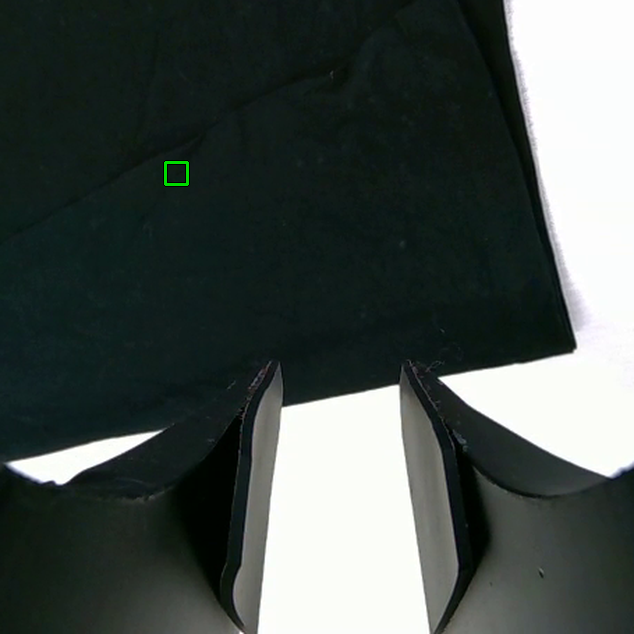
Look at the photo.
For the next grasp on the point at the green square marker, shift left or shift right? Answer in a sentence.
The side of the gripper that the point at the green square marker is on is the left.
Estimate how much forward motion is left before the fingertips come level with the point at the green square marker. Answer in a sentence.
To be level with the point at the green square marker, the gripper must still advance 4.7 inches.
